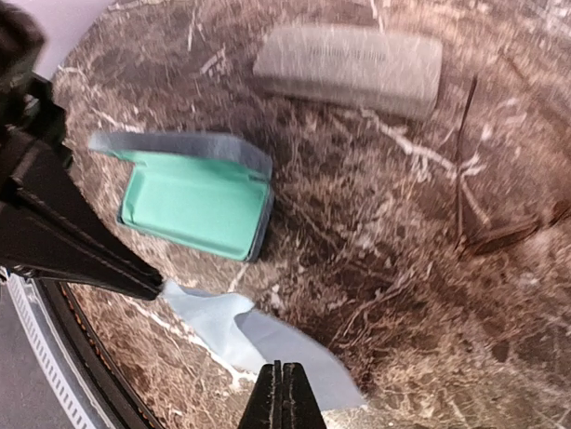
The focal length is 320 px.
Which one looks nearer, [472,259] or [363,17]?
[472,259]

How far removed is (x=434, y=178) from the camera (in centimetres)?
22.6

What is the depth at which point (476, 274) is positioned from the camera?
0.20m

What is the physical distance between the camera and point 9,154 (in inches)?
3.33

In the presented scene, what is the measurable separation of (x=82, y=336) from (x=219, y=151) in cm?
27.6

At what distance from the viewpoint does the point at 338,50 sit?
9.55 inches

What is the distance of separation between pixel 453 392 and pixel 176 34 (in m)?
0.50

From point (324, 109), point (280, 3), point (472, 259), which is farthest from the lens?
point (280, 3)

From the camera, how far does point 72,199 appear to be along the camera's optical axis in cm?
10.3

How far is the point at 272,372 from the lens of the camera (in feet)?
0.28

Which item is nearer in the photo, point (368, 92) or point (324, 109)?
point (368, 92)

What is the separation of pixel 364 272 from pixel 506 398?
0.491 feet

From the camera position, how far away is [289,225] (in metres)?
0.25

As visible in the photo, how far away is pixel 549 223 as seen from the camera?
0.19 meters

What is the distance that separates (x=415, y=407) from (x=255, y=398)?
177 millimetres

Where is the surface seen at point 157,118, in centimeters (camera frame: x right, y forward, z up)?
(-14.6, 33.5, 11.0)

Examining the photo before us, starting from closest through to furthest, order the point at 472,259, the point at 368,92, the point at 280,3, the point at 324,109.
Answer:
the point at 472,259 < the point at 368,92 < the point at 324,109 < the point at 280,3

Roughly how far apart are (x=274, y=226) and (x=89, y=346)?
249 mm

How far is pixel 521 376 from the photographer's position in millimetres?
167

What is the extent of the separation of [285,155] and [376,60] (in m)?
0.11

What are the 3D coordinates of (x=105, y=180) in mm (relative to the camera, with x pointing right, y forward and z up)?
(-215, 338, 41)

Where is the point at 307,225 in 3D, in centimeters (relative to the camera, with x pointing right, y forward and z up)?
(1.7, 24.8, -0.9)
